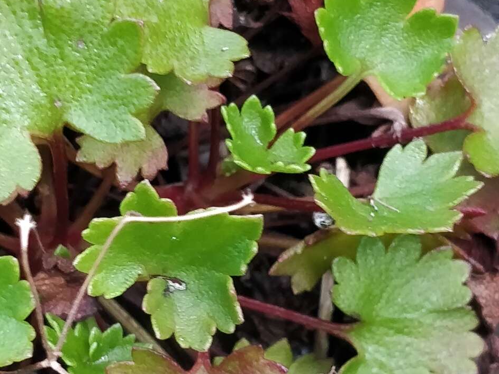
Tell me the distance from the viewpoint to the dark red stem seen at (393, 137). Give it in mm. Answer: Roughly 115 millimetres.
